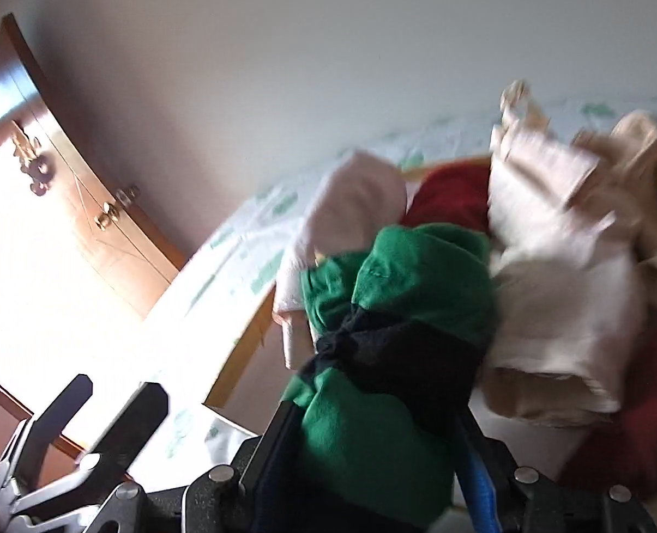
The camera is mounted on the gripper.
camera-to-surface at column 492, row 360 distance (inches): 3.7
the surface at column 627, row 240 depth value (inches): 3.3
estimated 3D distance, the surface at column 492, row 360 to the surface at column 100, row 209 (inches): 43.7
est. distance the surface at column 446, row 504 to the surface at column 582, row 87 (inches): 20.2
distance from camera to the surface at column 446, row 504 (inches): 3.0
the surface at column 582, row 87 camera distance (inches): 12.5
